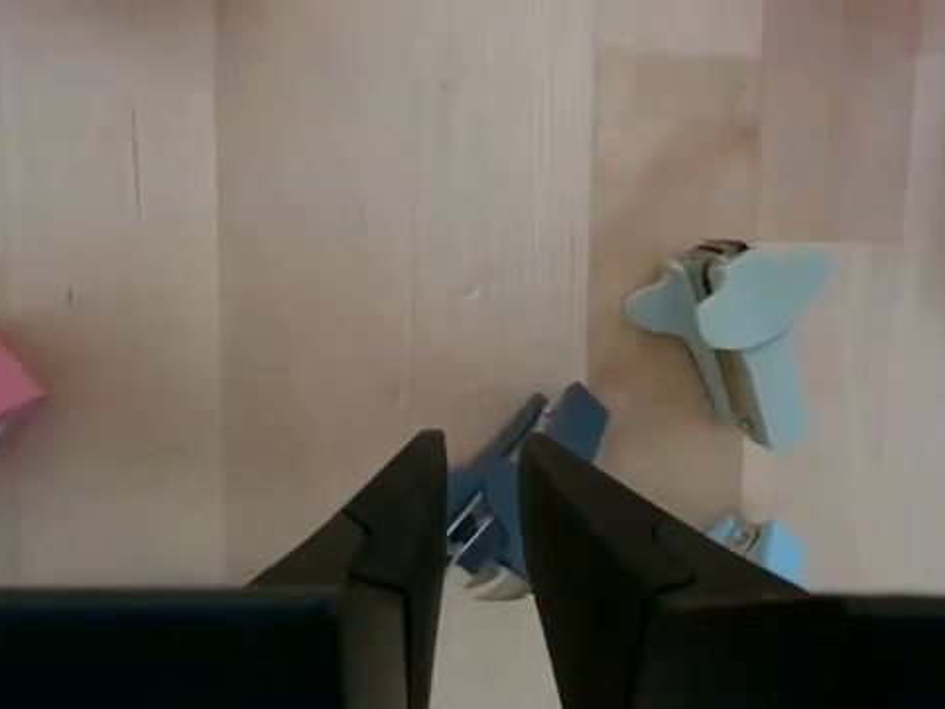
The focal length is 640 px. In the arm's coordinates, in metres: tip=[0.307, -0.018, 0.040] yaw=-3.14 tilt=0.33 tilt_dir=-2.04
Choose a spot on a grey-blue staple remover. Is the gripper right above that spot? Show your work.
Grey-blue staple remover: pixel (575, 426)
Spot straight below the gripper: (436, 412)
Offset right in the image: about 0.035 m
Offset up in the image: about -0.003 m
Image right, in the arm's axes = (cos(yaw), sin(yaw)) = (cos(-3.14), sin(-3.14)) = (-1.000, -0.002)
Image up, in the arm's axes = (-sin(yaw), cos(yaw)) = (0.002, -1.000)
Move = offset right * image right + offset up * image up = 0.035 * (-1.000, -0.002) + (-0.003) * (0.002, -1.000) = (-0.035, 0.003) m
New position = tip + move = (0.307, -0.018) + (-0.035, 0.003) = (0.272, -0.015) m
Distance to move = sqrt((-0.035)^2 + 0.003^2) = 0.035 m
Lined up (within 0.02 m)? 0.035 >= 0.02, so no
